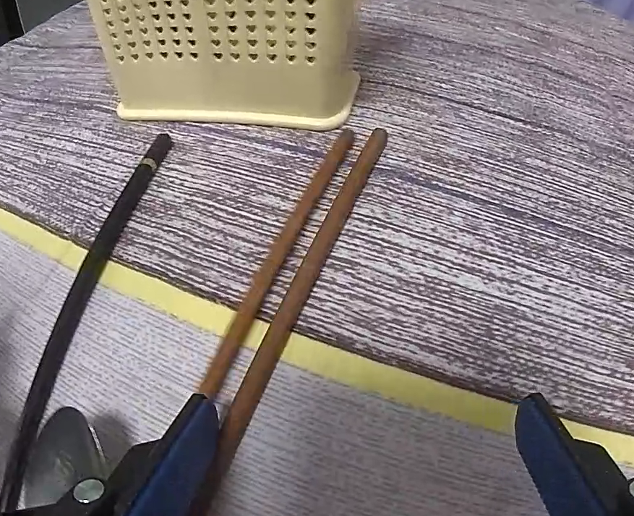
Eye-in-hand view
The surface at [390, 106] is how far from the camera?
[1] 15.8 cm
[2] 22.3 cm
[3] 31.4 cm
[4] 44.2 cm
2
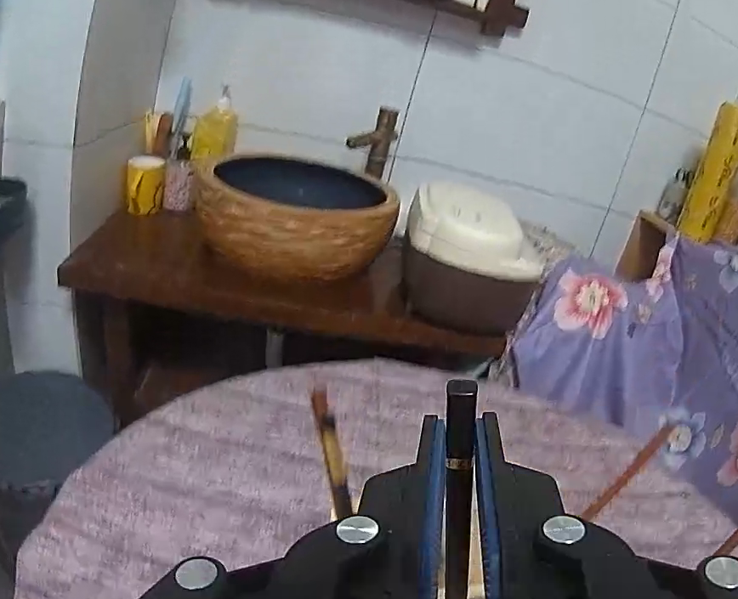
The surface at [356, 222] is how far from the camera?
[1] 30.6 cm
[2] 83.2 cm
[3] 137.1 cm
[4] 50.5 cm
2
